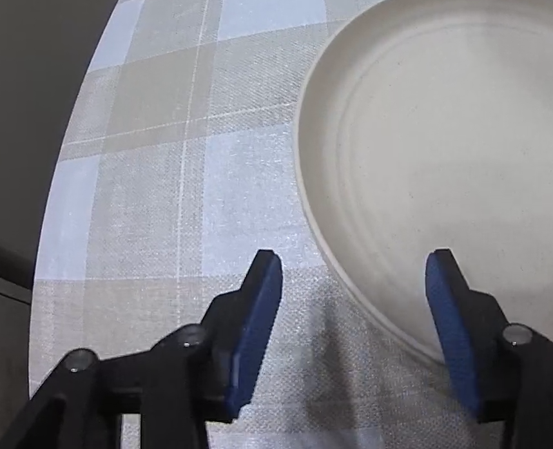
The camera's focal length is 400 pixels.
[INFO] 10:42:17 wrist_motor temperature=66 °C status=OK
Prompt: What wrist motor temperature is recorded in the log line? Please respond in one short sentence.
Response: The recorded wrist motor temperature is 66 °C.

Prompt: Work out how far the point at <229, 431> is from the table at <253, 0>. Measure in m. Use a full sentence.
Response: Measured point to point, the point at <229, 431> and the table at <253, 0> are 0.251 m apart.

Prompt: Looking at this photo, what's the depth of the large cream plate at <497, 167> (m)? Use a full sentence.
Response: The large cream plate at <497, 167> has a depth from the camera of 0.151 m.

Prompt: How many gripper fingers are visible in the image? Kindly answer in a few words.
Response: Two gripper fingers.

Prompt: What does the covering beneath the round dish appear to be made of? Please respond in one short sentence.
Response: The covering appears to be made of woven fabric.

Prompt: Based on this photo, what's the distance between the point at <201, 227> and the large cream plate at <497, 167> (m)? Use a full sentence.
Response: The straight-line distance between the point at <201, 227> and the large cream plate at <497, 167> is 0.138 m.

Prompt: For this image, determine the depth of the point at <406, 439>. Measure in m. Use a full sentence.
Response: The range from the camera to the point at <406, 439> is 0.136 m.

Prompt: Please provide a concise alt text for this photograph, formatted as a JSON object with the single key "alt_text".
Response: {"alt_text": "A robotic gripper positioned at the rim of a round dish on a covered table."}

